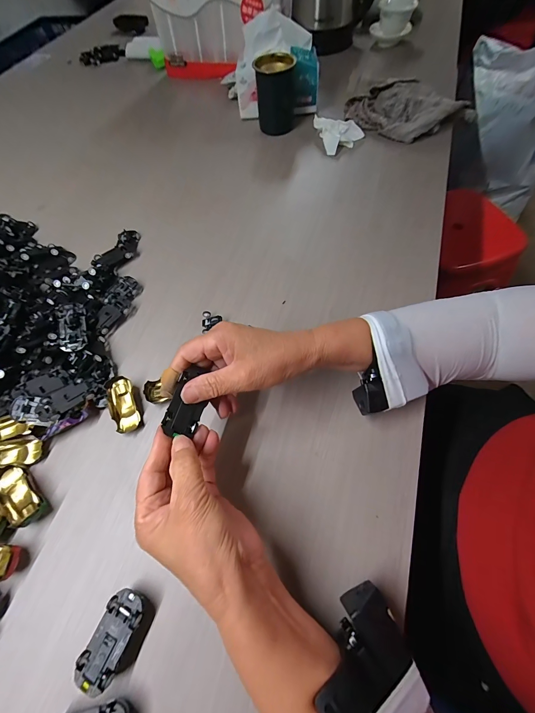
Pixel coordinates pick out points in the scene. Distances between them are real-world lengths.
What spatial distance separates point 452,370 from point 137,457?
352 millimetres

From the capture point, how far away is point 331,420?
12.53 inches

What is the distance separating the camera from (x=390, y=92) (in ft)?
1.736

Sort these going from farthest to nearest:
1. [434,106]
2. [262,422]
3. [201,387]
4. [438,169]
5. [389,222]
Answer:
[389,222] > [438,169] > [434,106] > [262,422] > [201,387]

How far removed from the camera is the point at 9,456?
326 millimetres

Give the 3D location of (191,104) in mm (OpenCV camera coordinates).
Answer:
(-164, -547, 632)

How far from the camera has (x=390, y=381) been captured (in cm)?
28.7

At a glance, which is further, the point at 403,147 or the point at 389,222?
the point at 389,222

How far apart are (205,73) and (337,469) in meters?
0.942

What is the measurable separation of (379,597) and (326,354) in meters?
0.198

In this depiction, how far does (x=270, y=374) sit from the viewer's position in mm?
254

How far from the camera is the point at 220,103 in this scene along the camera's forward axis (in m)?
0.630

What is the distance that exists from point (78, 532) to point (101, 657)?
0.107 metres

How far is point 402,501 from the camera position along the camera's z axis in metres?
0.285

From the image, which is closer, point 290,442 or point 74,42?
point 290,442

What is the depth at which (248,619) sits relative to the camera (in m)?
0.190

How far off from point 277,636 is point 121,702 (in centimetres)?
15.6

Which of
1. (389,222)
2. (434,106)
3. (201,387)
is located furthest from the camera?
(389,222)

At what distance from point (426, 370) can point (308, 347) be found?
0.133 m

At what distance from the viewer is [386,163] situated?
54.1 centimetres

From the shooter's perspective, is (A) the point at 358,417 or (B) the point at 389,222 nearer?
(A) the point at 358,417

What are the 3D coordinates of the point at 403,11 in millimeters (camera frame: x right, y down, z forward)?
(302, -770, 651)

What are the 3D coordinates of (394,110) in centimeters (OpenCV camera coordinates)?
(23.2, -44.8, 53.2)
